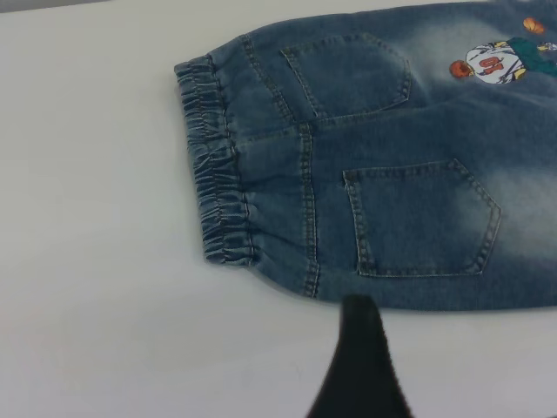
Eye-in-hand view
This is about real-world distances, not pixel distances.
A straight line from the spot at pixel column 191, row 123 to the spot at pixel column 244, row 338 would be 23.2 centimeters long.
Of the two, the spot at pixel column 244, row 338 and the spot at pixel column 487, row 148, the farther is the spot at pixel column 487, row 148.
The spot at pixel column 487, row 148 and the spot at pixel column 361, row 82 sit about 14.8 centimeters from each other.
From the viewpoint of this photo, the spot at pixel column 402, row 268 is 47.5 centimeters away.
From where the picture was taken, the spot at pixel column 361, row 82 is about 57.5 centimeters away.
Relative to the camera, the spot at pixel column 504, row 313 sits at a depth of 46.6 centimeters.
